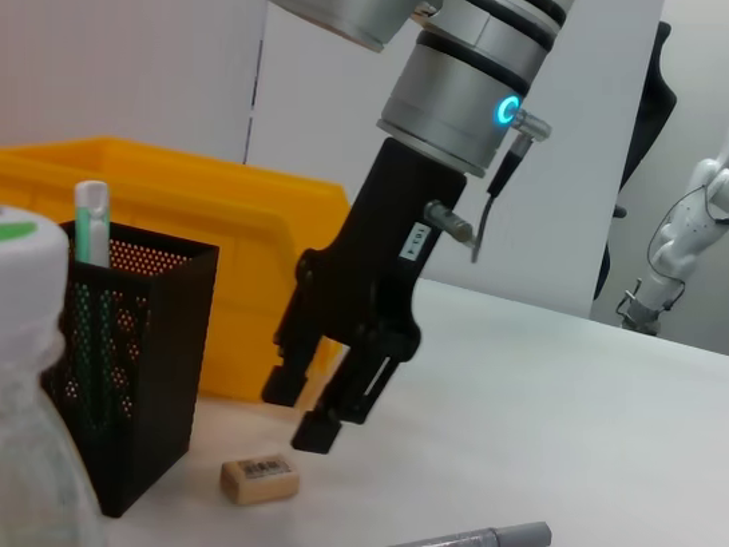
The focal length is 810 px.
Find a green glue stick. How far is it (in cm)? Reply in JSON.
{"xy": [92, 241], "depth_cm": 38.1}
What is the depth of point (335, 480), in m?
0.417
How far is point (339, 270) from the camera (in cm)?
36.6
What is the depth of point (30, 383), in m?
0.120
